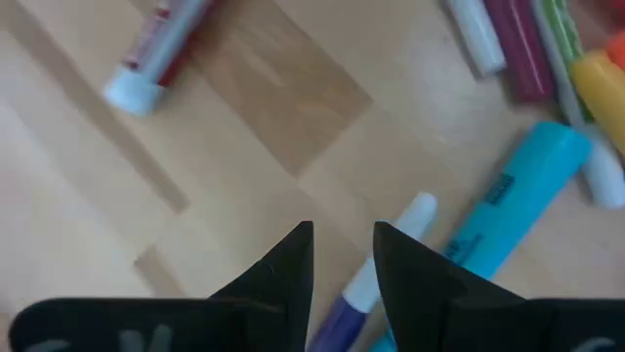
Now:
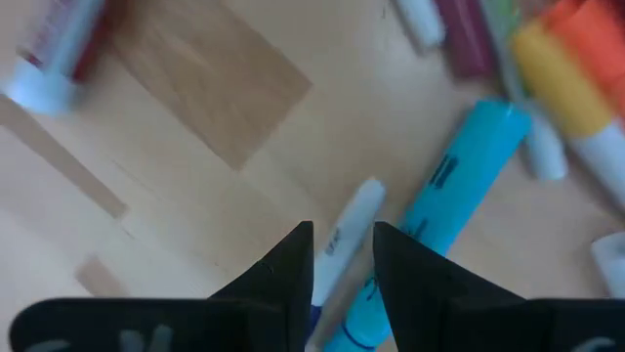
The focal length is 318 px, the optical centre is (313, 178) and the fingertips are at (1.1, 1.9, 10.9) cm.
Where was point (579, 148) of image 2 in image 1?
out of view
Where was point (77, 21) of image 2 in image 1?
[174, 34]
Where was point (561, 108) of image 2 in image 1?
[623, 134]
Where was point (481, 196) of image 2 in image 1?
[536, 217]
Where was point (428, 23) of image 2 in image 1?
[489, 51]
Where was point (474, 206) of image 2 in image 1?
[527, 226]
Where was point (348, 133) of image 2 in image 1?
[404, 149]
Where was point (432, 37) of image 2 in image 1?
[492, 64]
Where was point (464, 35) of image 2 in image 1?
[524, 63]
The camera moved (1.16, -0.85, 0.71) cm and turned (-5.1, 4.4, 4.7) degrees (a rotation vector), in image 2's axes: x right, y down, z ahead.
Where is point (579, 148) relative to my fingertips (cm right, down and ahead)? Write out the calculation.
In image 1: out of view, so can't triangulate
Estimated depth ≈ 9.9 cm
Right of the camera = (x - centre x) × depth / focal length = (579 - 313) × 9.9 / 318 = 8.3 cm
Down from the camera = (y - centre y) × depth / focal length = (148 - 178) × 9.9 / 318 = -0.9 cm
Offset = (right, down, depth) - fingertips = (8.3, -0.9, 9.9) - (1.1, 1.9, 10.9) = (7.2, -2.8, -1.0) cm
Would closing now pinch that exact spot? no
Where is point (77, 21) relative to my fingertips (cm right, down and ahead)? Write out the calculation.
In image 1: (174, 34)
Lens distortion: small
Without the rotation = (174, 34) rotated by (5.1, -4.4, -4.7) degrees = (123, 6)
Parallax in x = 123 - 77 = 46 px
Pixels from centre = 123 - 313 = -190 px
Depth = (focal length × move right - pixels from centre × move ahead) / parallax = (318 × 1.16 - (-190) × 0.71) / 46 = (368.88 - (-134.9)) / 46 = 503.78 / 46 = 11.0 cm
Right of the camera ≈ -8.3 cm
Down from the camera ≈ -5.5 cm
Offset = (right, down, depth) - fingertips = (-8.3, -5.5, 11.0) - (1.1, 1.9, 10.9) = (-9.4, -7.4, 0.1) cm
Would closing now pinch that exact spot? no
